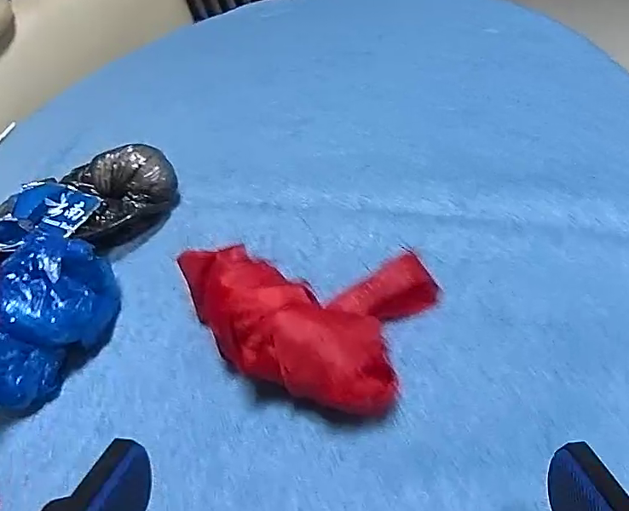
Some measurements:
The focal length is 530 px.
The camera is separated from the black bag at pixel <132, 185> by 31.5 centimetres.
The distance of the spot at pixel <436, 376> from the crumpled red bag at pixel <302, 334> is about 5.5 centimetres.
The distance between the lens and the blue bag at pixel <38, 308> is 23.2 centimetres.
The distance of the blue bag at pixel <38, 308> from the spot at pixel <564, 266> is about 24.6 centimetres.
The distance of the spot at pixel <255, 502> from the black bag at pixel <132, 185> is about 21.4 centimetres.
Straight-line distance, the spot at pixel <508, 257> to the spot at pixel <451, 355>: 5.7 centimetres.
